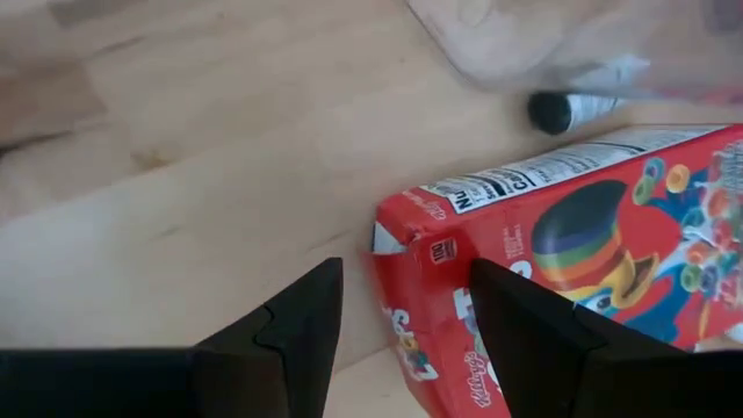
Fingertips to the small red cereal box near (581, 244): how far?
roughly 0.055 m
